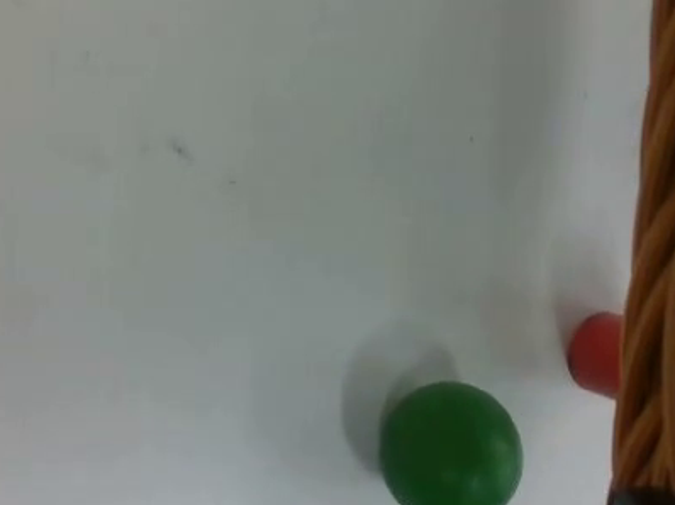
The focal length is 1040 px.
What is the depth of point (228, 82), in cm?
29.5
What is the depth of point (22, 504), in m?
0.284
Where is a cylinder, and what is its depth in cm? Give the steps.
Pixel: (592, 353)
Opposite edges: (591, 389), (594, 313)
Size in pixels = √((594 − 591)² + (389 − 313)²) = 76 px
True size ≈ 2.6 cm
Depth = focal length × true size ÷ size in pixels = 1040 × 2.6 ÷ 76 = 35.6 cm
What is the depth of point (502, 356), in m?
0.348
